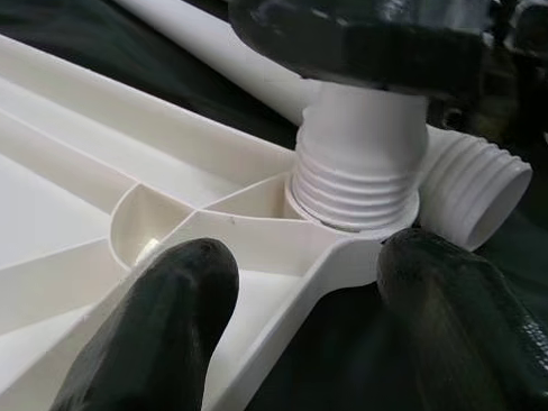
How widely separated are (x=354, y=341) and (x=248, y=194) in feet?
0.221

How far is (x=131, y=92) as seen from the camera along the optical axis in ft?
0.719

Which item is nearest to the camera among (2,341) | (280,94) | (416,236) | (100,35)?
(416,236)

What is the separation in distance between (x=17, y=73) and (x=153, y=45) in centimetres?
10.1

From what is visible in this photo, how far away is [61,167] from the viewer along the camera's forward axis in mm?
207

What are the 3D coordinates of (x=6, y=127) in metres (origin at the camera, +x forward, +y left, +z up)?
(0.219, 0.129, 0.038)

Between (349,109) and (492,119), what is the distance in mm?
40

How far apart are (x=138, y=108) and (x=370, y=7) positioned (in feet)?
0.499

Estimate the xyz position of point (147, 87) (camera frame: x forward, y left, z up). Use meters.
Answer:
(0.288, 0.079, 0.074)

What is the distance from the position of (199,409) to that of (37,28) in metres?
0.342

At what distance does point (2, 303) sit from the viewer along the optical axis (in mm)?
156

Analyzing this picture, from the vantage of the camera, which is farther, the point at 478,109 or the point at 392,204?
the point at 392,204

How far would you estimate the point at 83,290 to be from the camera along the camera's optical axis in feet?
0.533

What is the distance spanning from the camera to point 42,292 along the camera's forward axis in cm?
16.0

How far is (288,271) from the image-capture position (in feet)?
0.548

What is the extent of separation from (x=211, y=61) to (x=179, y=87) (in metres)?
0.028

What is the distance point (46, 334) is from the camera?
15.1 cm

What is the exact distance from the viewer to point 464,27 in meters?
0.096

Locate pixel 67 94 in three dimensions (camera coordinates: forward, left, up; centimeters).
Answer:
(24.6, 11.1, 6.0)

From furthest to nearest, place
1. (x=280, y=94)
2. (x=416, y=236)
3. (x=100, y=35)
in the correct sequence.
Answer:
1. (x=100, y=35)
2. (x=280, y=94)
3. (x=416, y=236)

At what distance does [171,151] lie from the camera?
0.729ft

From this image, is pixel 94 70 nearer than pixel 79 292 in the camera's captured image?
No
